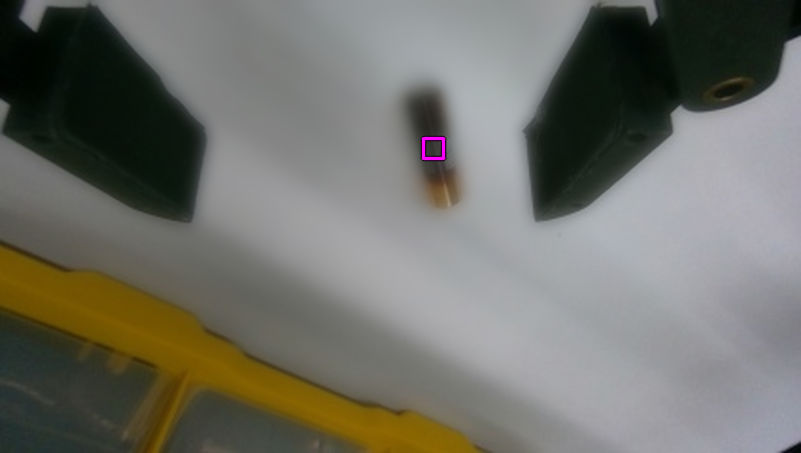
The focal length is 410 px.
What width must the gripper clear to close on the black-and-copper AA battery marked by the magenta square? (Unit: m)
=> about 0.013 m
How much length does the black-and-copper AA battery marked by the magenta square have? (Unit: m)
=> about 0.049 m
